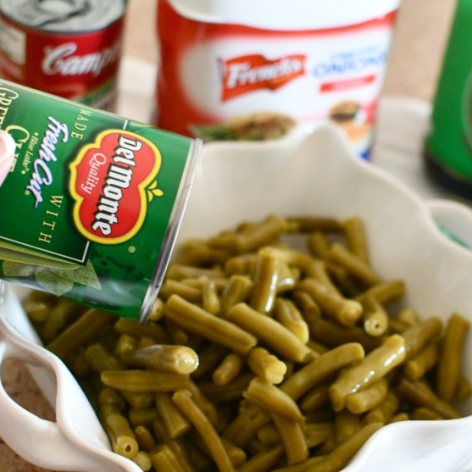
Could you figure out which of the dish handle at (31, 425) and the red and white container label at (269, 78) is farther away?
red and white container label
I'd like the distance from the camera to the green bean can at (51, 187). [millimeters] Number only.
539
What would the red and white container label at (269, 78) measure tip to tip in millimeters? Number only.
106
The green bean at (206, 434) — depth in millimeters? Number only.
578
